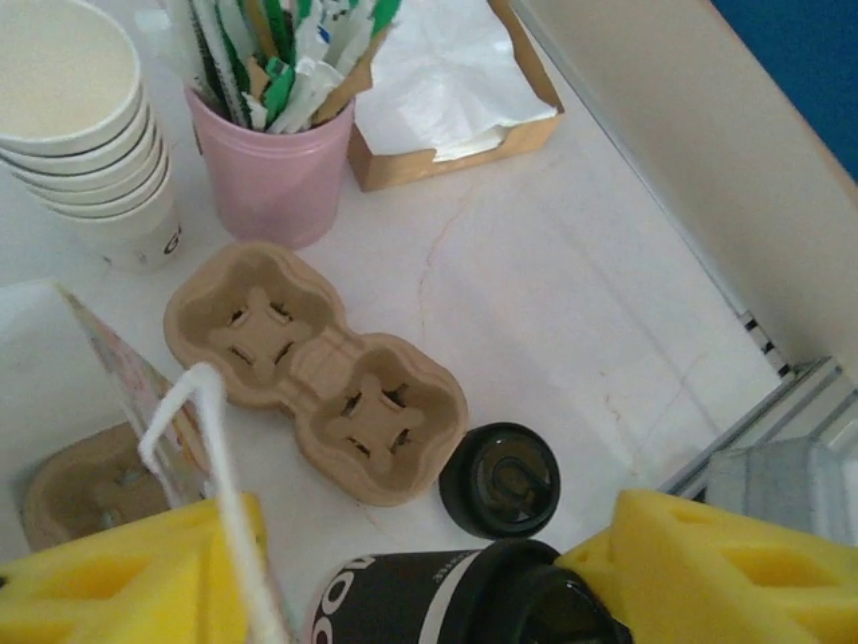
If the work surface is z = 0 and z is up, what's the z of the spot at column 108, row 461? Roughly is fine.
5 centimeters

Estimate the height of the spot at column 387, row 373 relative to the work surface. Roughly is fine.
5 centimeters

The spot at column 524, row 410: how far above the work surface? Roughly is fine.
0 centimeters

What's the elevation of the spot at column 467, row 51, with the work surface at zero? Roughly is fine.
5 centimeters

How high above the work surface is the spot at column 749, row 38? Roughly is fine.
13 centimeters

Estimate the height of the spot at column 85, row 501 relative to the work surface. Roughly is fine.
4 centimeters

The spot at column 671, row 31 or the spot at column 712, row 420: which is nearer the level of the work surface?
The spot at column 712, row 420

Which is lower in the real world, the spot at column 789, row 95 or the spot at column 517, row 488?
The spot at column 517, row 488

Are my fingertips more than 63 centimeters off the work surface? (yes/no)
No

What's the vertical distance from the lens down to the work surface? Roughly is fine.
43 centimeters

